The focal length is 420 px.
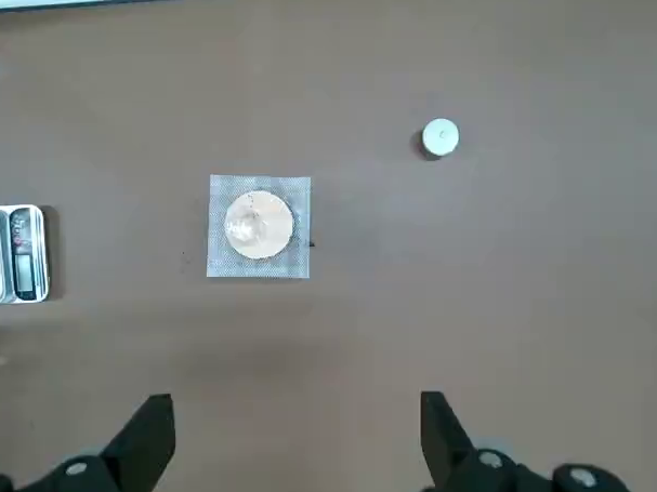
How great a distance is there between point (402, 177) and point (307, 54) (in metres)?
0.236

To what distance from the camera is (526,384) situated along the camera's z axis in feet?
2.105

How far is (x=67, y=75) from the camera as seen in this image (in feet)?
2.099

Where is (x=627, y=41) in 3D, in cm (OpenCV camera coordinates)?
(44.7, -30.6, 63.0)

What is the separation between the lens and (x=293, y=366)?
0.645 m

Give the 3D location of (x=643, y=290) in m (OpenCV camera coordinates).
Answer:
(0.479, 0.068, 0.637)

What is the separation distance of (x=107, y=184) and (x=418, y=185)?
0.478 meters

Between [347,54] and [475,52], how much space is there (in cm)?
19.3

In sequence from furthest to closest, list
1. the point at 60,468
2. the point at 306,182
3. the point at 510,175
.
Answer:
the point at 510,175 → the point at 306,182 → the point at 60,468

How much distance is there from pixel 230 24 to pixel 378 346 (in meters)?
0.543

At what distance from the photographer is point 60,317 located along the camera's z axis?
25.45 inches

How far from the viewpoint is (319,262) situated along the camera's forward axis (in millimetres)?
642

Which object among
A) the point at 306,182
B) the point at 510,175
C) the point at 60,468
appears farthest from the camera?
the point at 510,175

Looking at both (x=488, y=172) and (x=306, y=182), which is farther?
(x=488, y=172)

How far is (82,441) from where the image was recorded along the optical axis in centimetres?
65.0

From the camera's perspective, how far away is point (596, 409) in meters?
0.641

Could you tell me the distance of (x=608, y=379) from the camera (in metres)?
0.640

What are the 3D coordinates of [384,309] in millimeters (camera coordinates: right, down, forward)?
(86, 98, 642)

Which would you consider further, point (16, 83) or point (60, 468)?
point (16, 83)

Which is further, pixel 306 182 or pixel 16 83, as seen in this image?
pixel 16 83

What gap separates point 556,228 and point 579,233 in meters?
0.035

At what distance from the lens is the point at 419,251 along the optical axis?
640 mm

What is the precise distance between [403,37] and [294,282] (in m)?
0.408
